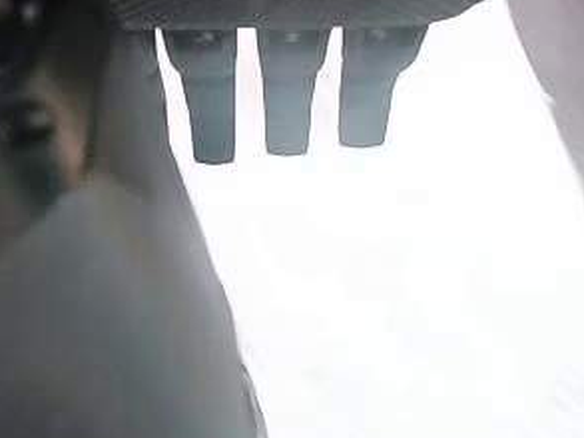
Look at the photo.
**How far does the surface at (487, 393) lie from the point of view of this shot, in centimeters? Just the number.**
50.1

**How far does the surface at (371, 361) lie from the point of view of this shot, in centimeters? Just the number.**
49.2

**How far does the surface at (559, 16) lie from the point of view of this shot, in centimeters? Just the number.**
77.6

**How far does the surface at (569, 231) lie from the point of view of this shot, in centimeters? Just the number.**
60.0

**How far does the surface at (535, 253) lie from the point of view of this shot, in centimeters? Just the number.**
57.7

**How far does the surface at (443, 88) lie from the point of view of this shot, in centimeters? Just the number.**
66.8

